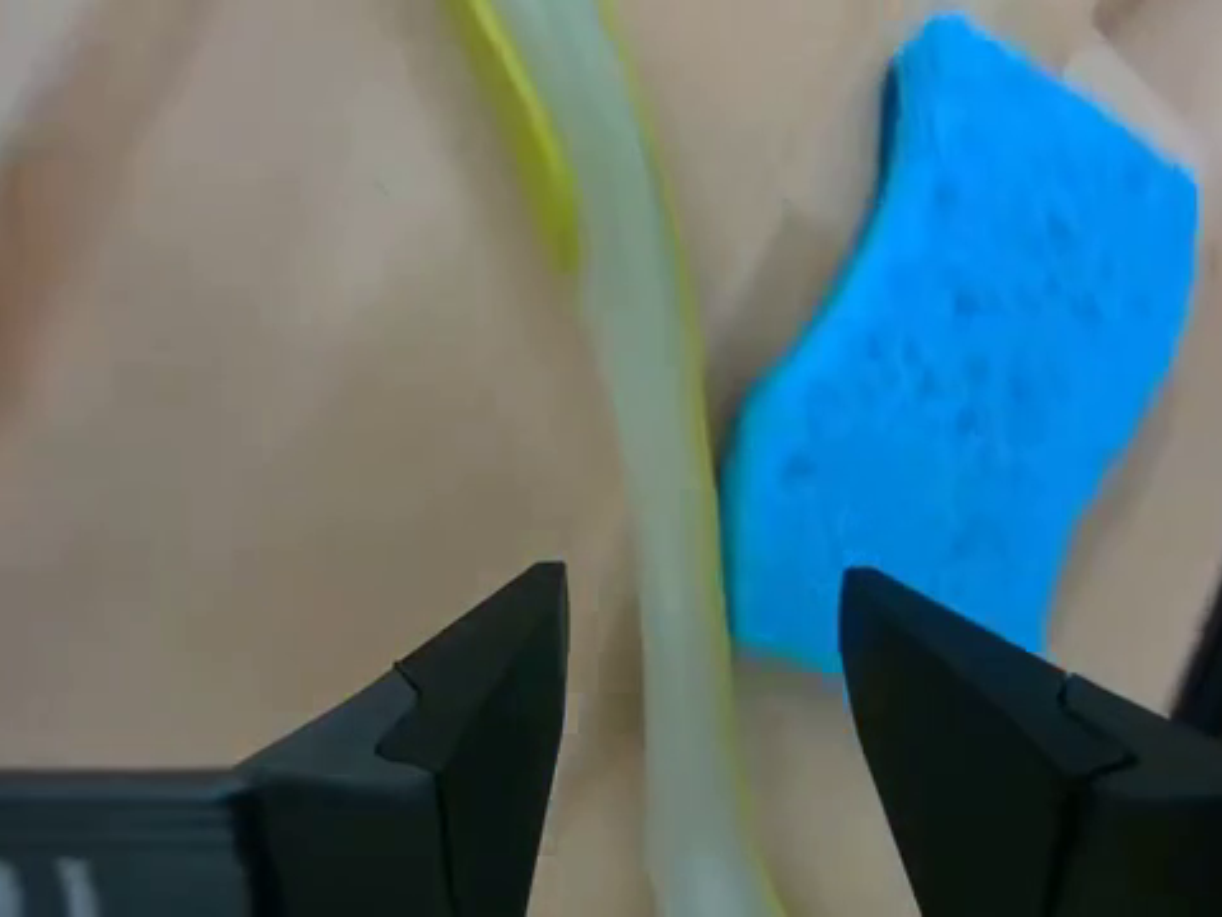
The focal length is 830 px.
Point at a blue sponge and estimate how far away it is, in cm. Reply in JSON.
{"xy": [935, 429], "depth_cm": 13.2}
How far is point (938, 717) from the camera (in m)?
0.080
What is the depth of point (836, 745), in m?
0.148
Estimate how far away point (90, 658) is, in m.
0.104
